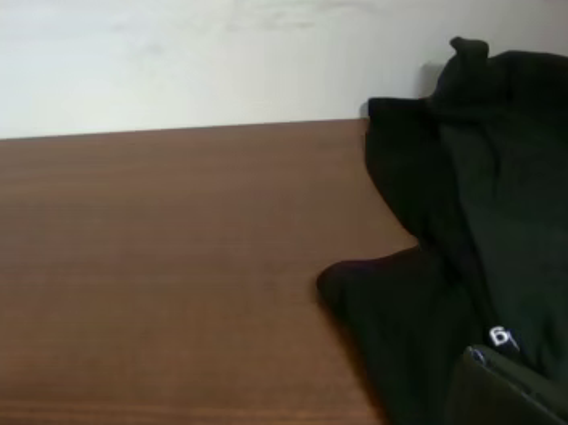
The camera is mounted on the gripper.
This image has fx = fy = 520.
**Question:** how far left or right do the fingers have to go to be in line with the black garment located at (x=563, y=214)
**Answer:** 10 inches right

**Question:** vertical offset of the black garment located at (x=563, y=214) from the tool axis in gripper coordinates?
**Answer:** 4 inches down

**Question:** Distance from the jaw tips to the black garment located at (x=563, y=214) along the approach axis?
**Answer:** 11 inches

